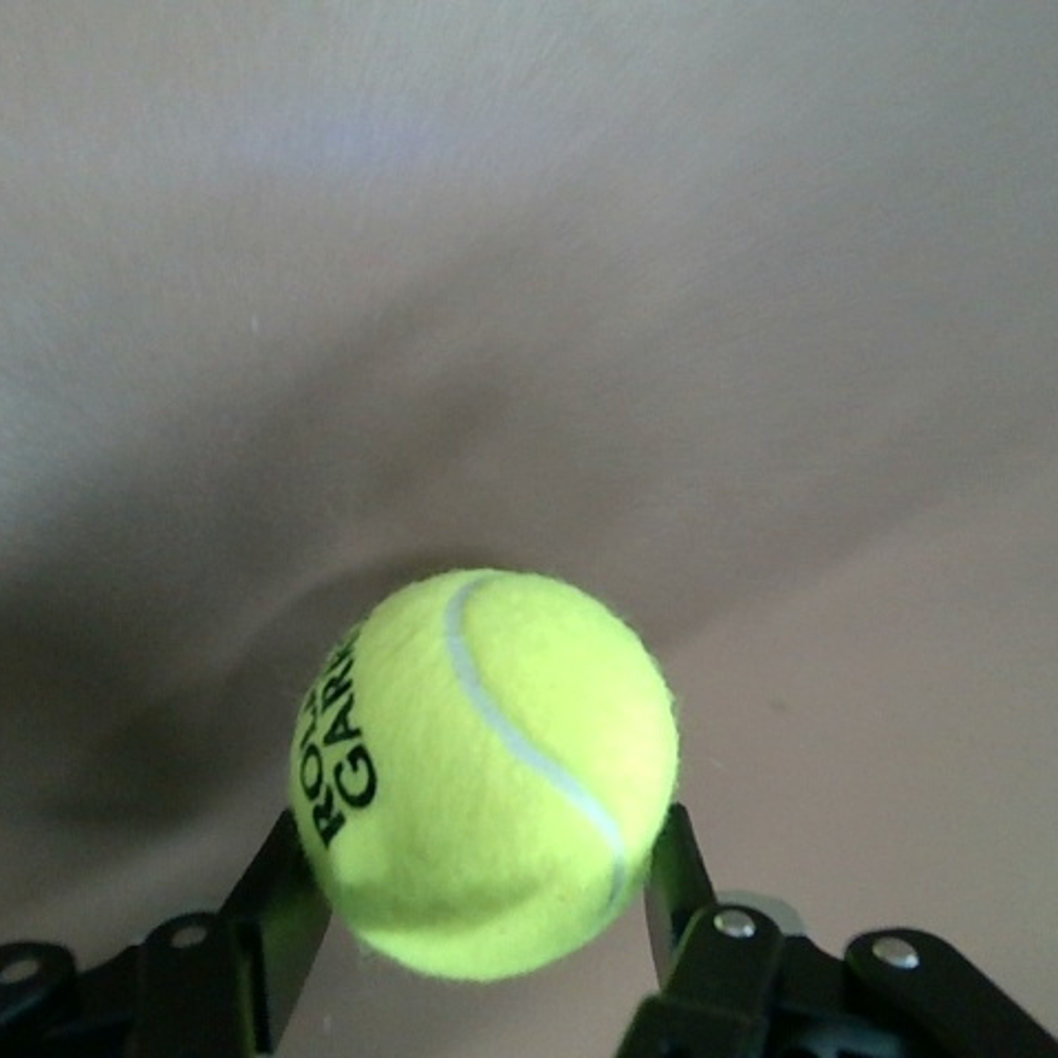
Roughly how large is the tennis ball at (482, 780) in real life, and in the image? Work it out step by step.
Actual span ≈ 7.0 cm
Endpoints: (482, 571), (482, 979)
Span in the image = 979 − 571 = 408 px
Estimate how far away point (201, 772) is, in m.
0.202
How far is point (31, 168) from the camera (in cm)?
14.8
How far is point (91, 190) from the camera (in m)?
0.151
